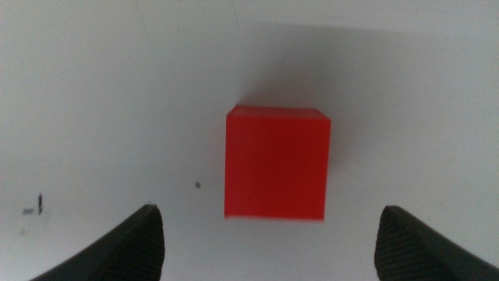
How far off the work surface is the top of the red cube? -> 49 millimetres
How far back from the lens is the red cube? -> 169 millimetres
